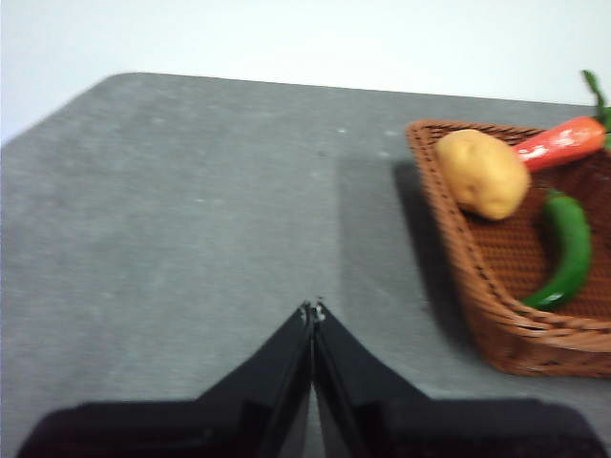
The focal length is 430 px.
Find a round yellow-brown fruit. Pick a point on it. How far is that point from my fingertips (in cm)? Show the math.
Where the fingertips would meet: at (312, 317), depth ≈ 13.3 cm
Round yellow-brown fruit: at (486, 172), depth ≈ 35.7 cm
Ahead = object depth - fingertip depth = 35.7 - 13.3 = 22.4 cm
Right of the fingertips ≈ 14.2 cm
Down from the fingertips ≈ -7.4 cm
Straight-line distance = √(ahead² + right² + down²) = √(22.4² + 14.2² + (-7.4)²) = 27.5 cm
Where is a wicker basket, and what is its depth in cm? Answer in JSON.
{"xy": [458, 277], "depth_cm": 25.2}
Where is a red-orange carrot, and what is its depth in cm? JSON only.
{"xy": [562, 142], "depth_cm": 40.8}
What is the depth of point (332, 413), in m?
0.093
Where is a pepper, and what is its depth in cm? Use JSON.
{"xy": [570, 250], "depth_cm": 31.7}
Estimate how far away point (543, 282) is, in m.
0.326
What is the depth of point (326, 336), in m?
0.106
